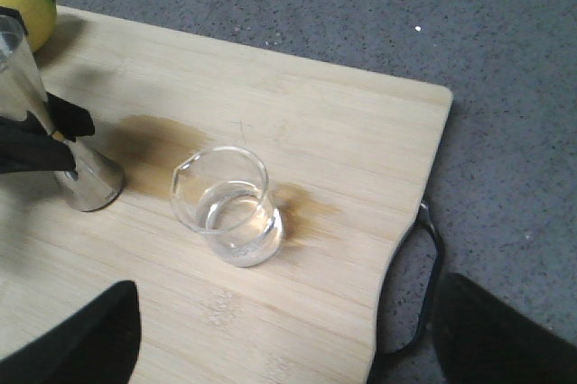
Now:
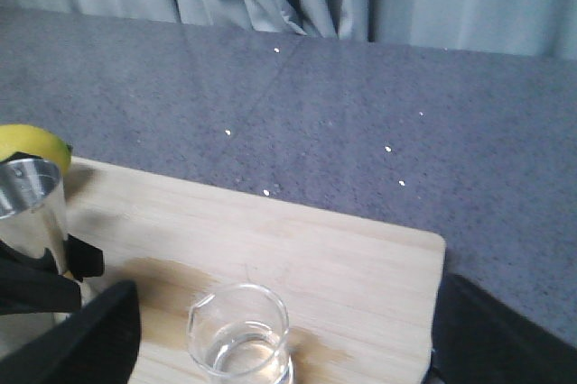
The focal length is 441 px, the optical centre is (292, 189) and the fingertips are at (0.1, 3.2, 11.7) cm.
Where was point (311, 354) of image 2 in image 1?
[302, 208]
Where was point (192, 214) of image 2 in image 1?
[187, 69]
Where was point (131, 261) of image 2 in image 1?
[128, 119]
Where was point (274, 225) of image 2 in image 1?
[272, 81]
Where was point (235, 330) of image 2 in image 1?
[223, 188]
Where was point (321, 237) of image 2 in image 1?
[320, 93]
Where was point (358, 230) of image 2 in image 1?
[360, 84]
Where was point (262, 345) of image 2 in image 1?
[252, 200]
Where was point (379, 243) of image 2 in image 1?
[381, 99]
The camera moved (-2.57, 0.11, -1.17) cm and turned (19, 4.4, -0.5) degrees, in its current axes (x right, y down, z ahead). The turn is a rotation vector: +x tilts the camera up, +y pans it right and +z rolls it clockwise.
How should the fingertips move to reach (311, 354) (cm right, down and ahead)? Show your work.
Same point in image 1: (302, 208)
Lens distortion: small
Corrected for the turn = (302, 208) rotated by (-19, -4.4, 0.5) degrees = (266, 363)
Shift in x = 266 − 311 = -45 px
Pixels from centre = 266 − 292 = -26 px
Depth = (focal length × move right − pixels from centre × move ahead) ÷ shift = (441 × (-2.57) − (-26) × (-1.17)) ÷ (-45) = (-1133.37 − 30.42) ÷ (-45) = -1163.79 ÷ (-45) = 25.9 cm
Right of the camera = (x − centre x) × depth ÷ focal length = (311 − 292) × 25.9 ÷ 441 = 1.1 cm
Down from the camera = (y − centre y) × depth ÷ focal length = (354 − 189) × 25.9 ÷ 441 = 9.7 cm
Offset = (right, down, depth) − fingertips = (1.1, 9.7, 25.9) − (0.1, 3.2, 11.7) = (1.0, 6.5, 14.2) cm
Is that point where the fingertips would close? no
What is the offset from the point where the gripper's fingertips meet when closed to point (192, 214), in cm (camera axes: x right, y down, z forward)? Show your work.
Same point in image 1: (187, 69)
Lens distortion: small
Corrected for the turn = (187, 69) rotated by (-19, -4.4, 0.5) degrees = (155, 216)
Shift in x = 155 − 192 = -37 px
Pixels from centre = 155 − 292 = -137 px
Depth = (focal length × move right − pixels from centre × move ahead) ÷ shift = (441 × (-2.57) − (-137) × (-1.17)) ÷ (-37) = (-1133.37 − 160.29) ÷ (-37) = -1293.66 ÷ (-37) = 35.0 cm
Right of the camera = (x − centre x) × depth ÷ focal length = (192 − 292) × 35.0 ÷ 441 = -7.9 cm
Down from the camera = (y − centre y) × depth ÷ focal length = (214 − 189) × 35.0 ÷ 441 = 2.0 cm
Offset = (right, down, depth) − fingertips = (-7.9, 2.0, 35.0) − (0.1, 3.2, 11.7) = (-8.0, -1.2, 23.3) cm
Is that point where the fingertips would close? no
